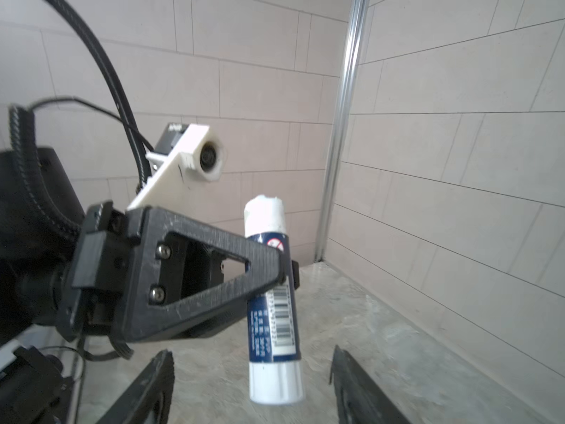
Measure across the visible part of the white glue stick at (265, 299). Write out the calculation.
True size ≈ 2.2 cm
Edges: (249, 300), (294, 298)
Size in pixels = √((294 - 249)² + (300 - 298)²) = 45 px
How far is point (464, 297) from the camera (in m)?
0.521
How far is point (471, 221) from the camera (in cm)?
49.6
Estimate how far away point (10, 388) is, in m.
0.274
